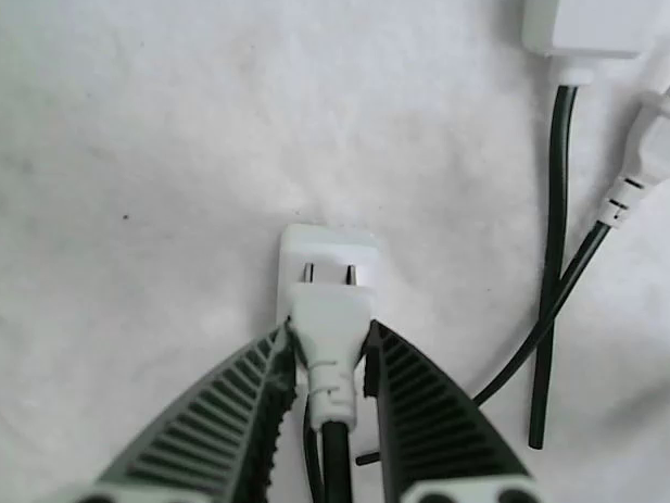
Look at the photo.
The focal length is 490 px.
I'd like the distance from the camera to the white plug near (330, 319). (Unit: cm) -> About 12.5 centimetres from the camera.
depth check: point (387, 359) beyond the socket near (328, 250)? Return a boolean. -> false
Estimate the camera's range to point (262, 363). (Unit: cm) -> 10.9 centimetres from the camera.
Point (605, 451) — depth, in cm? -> Looks like 19.1 centimetres.
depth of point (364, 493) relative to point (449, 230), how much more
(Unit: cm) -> About 5.4 centimetres further away.
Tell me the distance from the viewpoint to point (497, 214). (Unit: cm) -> Point (497, 214) sits about 15.7 centimetres away.
